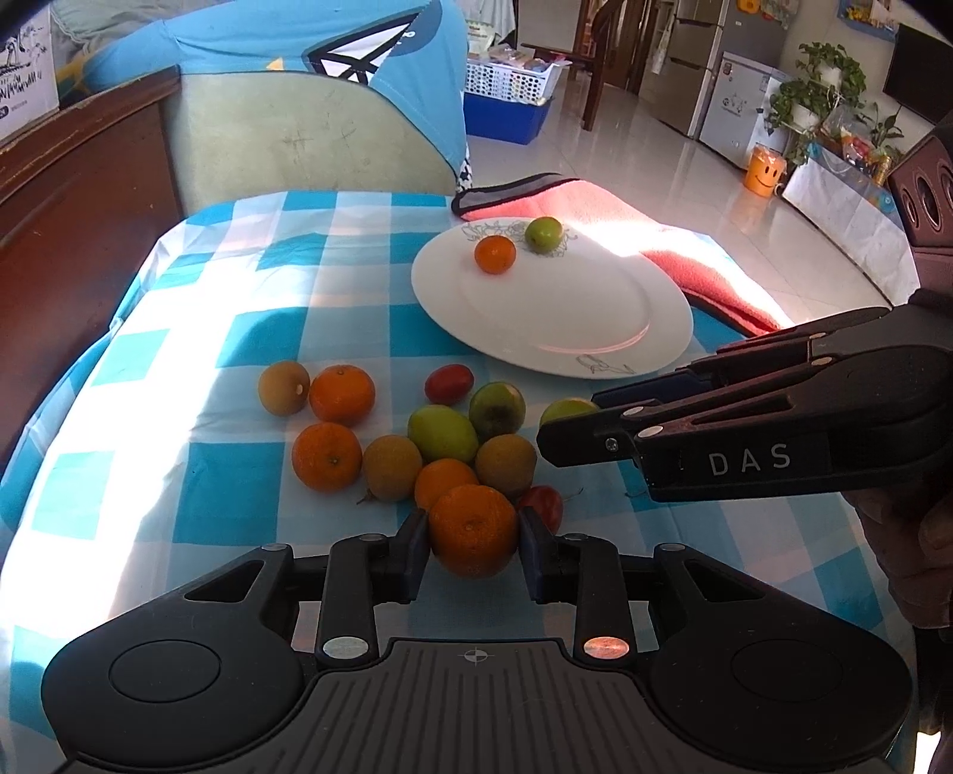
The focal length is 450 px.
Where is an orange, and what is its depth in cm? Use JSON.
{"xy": [475, 530], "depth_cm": 13.6}
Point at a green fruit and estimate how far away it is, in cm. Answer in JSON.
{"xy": [441, 431], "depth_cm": 20.1}
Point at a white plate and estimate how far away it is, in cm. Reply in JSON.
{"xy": [581, 310], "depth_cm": 30.3}
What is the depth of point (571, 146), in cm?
166.8
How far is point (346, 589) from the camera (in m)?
0.078
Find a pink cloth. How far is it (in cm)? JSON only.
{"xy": [700, 267], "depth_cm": 32.8}
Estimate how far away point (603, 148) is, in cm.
175.1
